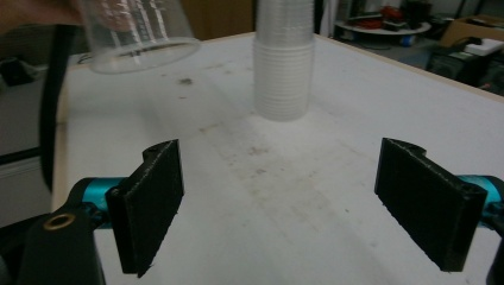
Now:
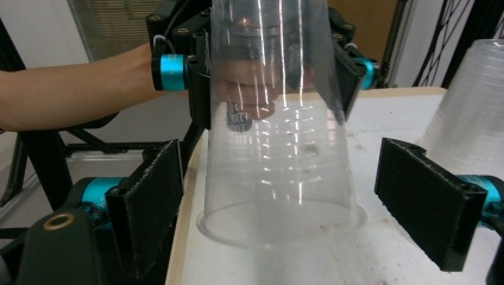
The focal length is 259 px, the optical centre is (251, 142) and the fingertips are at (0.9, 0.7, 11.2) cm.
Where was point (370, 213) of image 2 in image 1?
[239, 111]
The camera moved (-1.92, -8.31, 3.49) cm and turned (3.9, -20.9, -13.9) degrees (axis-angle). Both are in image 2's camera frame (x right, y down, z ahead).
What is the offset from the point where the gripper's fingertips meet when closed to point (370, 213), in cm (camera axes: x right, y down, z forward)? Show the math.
In image 1: (239, 111)
Lens distortion: small
Corrected for the turn = (239, 111) rotated by (-3.9, 20.9, 13.9) degrees = (341, 137)
Shift in y = 137 - 213 = -76 px
Pixels from centre = 137 - 142 = -5 px
Depth = (focal length * move down - pixels from centre * move ahead) / shift = (259 * (-8.31) - (-5) * 3.49) / (-76) = (-2152.29 - (-17.45)) / (-76) = -2134.84 / (-76) = 28.1 cm
Right of the camera = (x - centre x) * depth / focal length = (370 - 251) * 28.1 / 259 = 12.9 cm
Down from the camera = (y - centre y) * depth / focal length = (213 - 142) * 28.1 / 259 = 7.7 cm
Offset = (right, down, depth) - fingertips = (12.9, 7.7, 28.1) - (0.9, 0.7, 11.2) = (12.0, 7.0, 16.9) cm
If I closed now, would that point be between the fingertips? no
